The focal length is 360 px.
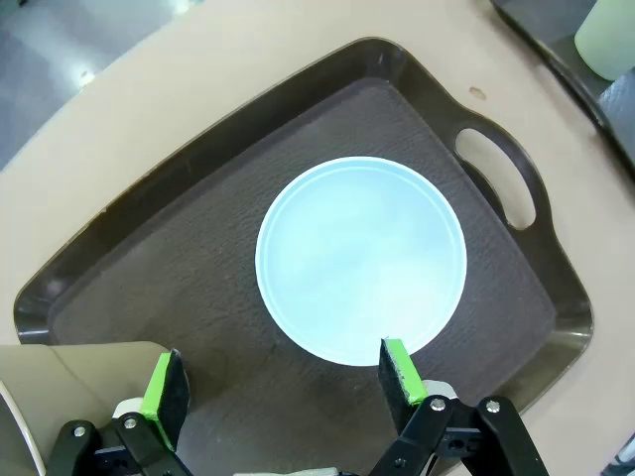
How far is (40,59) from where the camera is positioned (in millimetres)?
1187

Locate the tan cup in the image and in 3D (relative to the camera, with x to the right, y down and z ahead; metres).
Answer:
(60, 388), at (-0.092, 0.053, 0.103)

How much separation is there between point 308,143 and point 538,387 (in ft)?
0.79

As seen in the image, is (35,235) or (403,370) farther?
(35,235)

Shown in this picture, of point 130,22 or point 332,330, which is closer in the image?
point 332,330

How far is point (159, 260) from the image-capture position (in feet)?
0.81

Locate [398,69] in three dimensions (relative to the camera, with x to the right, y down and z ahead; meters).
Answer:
(0.069, -0.136, 0.251)

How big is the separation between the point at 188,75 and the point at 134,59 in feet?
0.23

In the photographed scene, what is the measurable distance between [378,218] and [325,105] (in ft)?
0.39

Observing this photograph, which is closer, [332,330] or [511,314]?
[332,330]

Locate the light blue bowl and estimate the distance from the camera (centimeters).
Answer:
(359,258), 18.9 centimeters

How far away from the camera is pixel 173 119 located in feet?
0.88

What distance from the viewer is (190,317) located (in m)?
0.24

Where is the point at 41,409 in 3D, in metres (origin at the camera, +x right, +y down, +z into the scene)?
(-0.089, 0.054, 0.087)

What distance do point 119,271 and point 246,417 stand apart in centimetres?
14.3

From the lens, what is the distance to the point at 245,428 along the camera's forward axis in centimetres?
22.5

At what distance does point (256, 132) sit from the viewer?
252 mm

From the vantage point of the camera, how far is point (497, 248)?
23.7 cm

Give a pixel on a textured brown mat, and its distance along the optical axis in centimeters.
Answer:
[190, 269], 24.4 centimeters

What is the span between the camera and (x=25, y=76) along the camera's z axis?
117.8 centimetres
